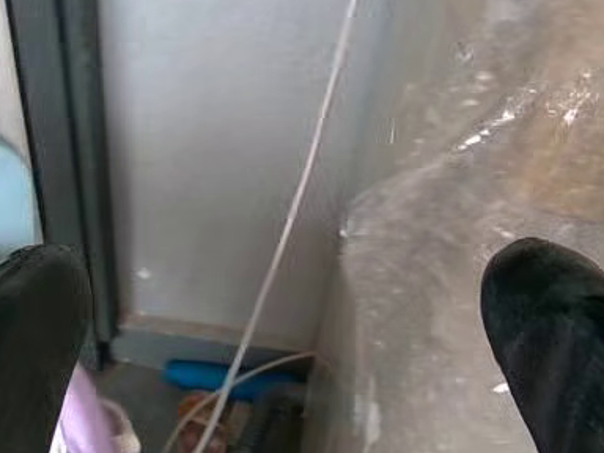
Depth reading at point (x=568, y=332)? Report lengths in centimetres. -> 8.0
Depth reading at point (x=200, y=208)? Report lengths in centimetres. -> 88.2
Depth reading at point (x=397, y=430)? Report lengths in centimetres. -> 26.4
Depth reading at point (x=551, y=345)? Report lengths in centimetres. -> 8.4
Depth reading at point (x=161, y=384)? Report lengths in centimetres. -> 99.5
Depth reading at point (x=412, y=224)? Report lengths in centimetres. -> 19.9
